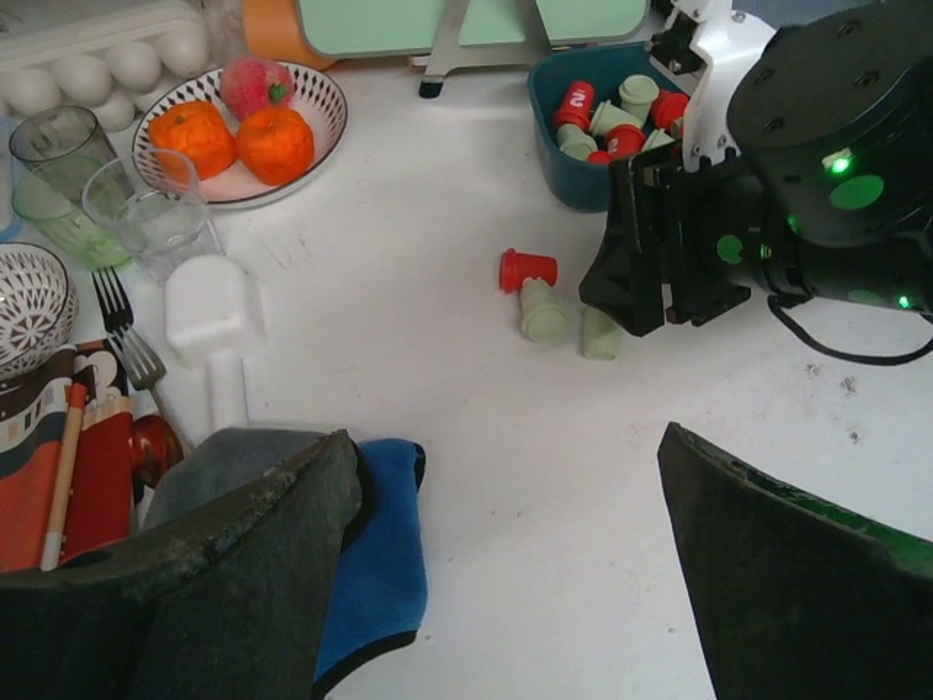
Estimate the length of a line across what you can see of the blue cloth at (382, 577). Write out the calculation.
Actual size ≈ 13.5 cm
Edges: (365, 661), (410, 443)
Size in pixels = √((410 − 365)² + (661 − 443)²) = 223 px
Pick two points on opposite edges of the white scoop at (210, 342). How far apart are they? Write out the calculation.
Actual size ≈ 6.5 cm
Edges: (174, 347), (263, 336)
Size in pixels = √((263 − 174)² + (347 − 336)²) = 90 px
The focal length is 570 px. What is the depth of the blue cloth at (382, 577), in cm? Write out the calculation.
Distance = focal length × actual size / size in pixels = 570 × 13.5 / 223 = 34.5 cm
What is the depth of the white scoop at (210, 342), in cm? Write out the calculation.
Distance = focal length × actual size / size in pixels = 570 × 6.5 / 90 = 41.2 cm
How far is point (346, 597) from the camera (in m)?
0.321
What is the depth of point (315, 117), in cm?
58.0
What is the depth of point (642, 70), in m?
0.553
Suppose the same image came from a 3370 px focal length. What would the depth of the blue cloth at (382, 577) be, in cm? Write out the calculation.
Distance = focal length × actual size / size in pixels = 3370 × 13.5 / 223 = 204.0 cm
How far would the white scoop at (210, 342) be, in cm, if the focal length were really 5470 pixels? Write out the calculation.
Distance = focal length × actual size / size in pixels = 5470 × 6.5 / 90 = 395.1 cm
